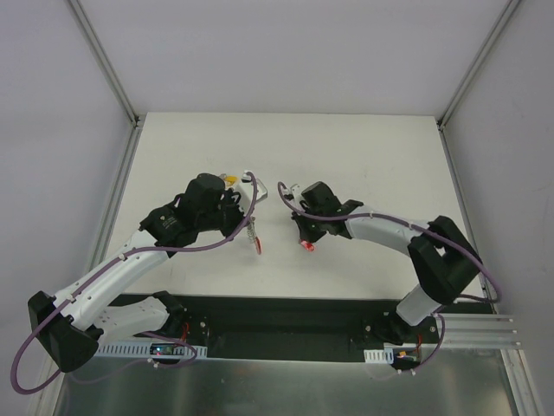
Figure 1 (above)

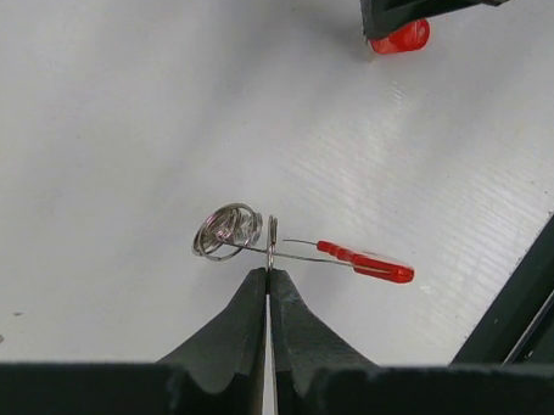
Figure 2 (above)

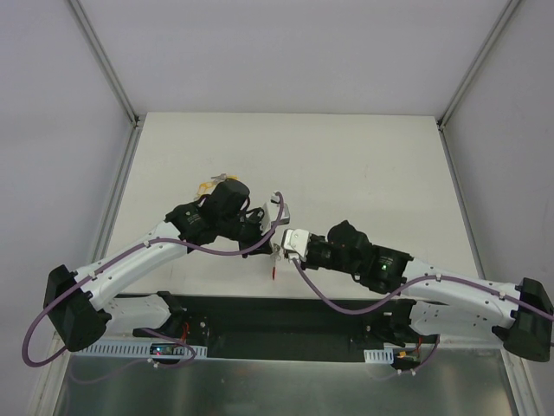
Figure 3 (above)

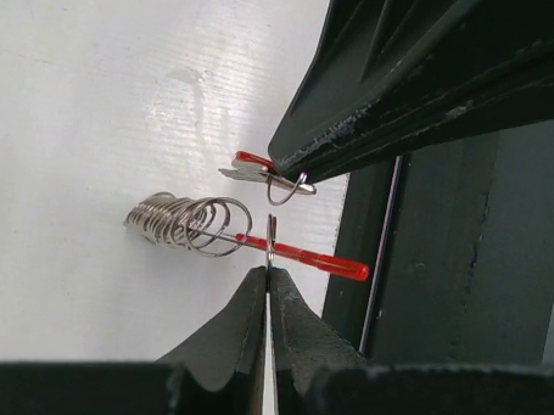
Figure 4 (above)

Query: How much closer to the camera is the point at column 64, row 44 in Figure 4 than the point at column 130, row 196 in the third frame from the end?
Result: 5.1 cm.
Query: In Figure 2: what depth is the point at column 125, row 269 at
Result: 33.5 cm.
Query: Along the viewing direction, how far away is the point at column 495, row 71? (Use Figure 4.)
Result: 8.3 cm.
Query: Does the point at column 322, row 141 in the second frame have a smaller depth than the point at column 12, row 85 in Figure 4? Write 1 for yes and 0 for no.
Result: 0
